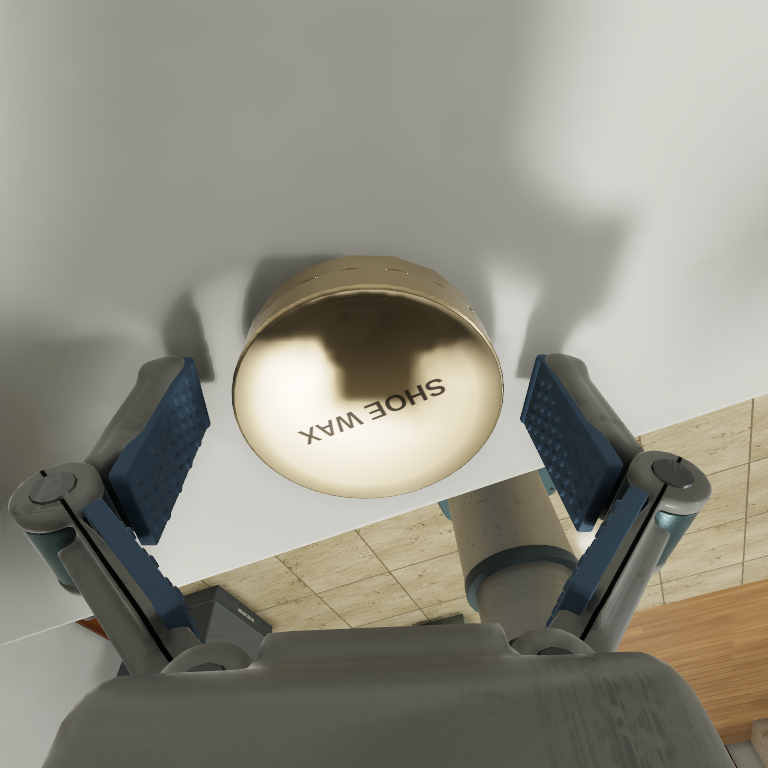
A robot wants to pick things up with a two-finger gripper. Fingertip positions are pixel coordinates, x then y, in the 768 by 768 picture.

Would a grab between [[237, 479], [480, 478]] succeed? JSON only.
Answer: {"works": false, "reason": "slips"}

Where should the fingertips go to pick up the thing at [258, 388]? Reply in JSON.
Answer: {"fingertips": [[218, 380], [509, 369]]}

